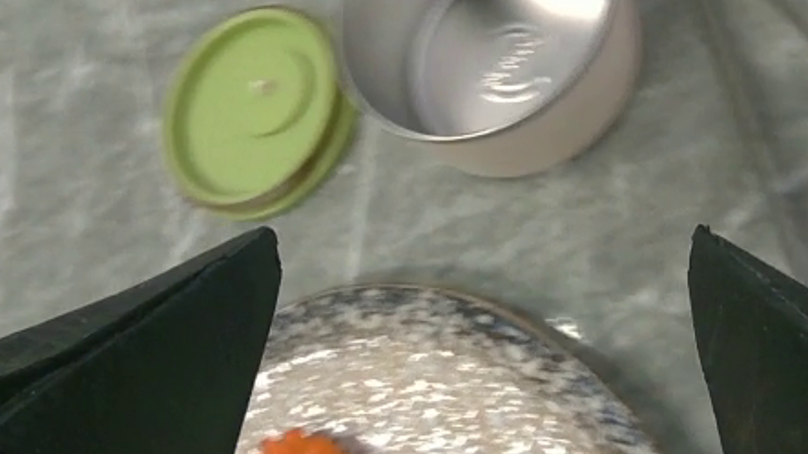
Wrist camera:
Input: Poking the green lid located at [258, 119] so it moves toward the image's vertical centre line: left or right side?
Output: left
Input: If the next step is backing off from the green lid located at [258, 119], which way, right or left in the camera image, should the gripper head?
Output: right
